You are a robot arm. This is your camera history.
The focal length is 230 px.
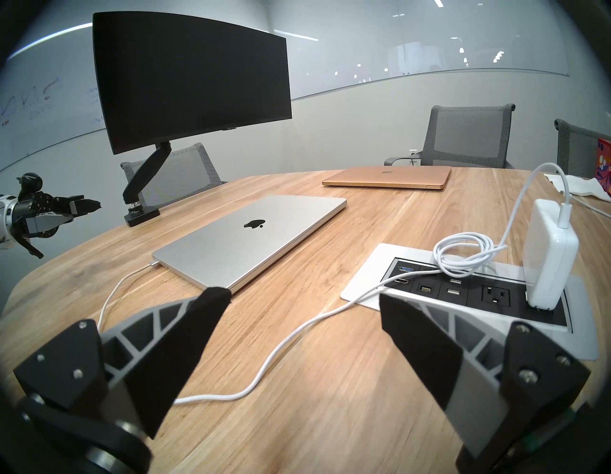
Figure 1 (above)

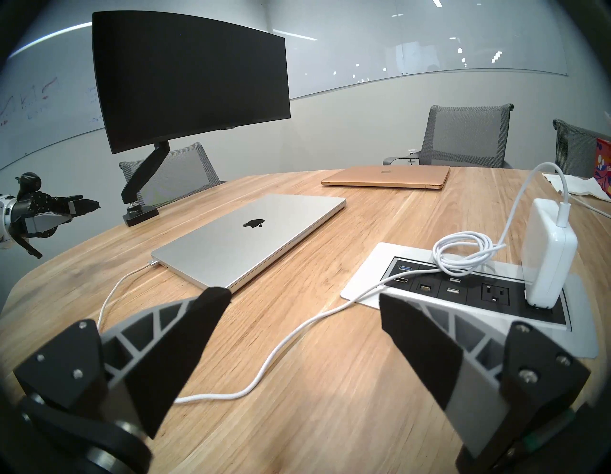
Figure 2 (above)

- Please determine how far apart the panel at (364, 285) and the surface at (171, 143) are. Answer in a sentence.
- The distance is about 2.103 metres.
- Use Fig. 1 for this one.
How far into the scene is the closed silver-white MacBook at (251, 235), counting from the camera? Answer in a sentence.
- The camera is 0.380 metres from the closed silver-white MacBook at (251, 235).
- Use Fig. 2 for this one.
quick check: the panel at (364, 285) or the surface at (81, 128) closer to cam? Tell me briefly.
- Going with the panel at (364, 285).
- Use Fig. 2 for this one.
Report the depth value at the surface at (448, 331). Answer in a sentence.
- I'd estimate 0.069 metres.
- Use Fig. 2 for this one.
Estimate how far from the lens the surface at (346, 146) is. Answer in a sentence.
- It's 2.468 metres away.
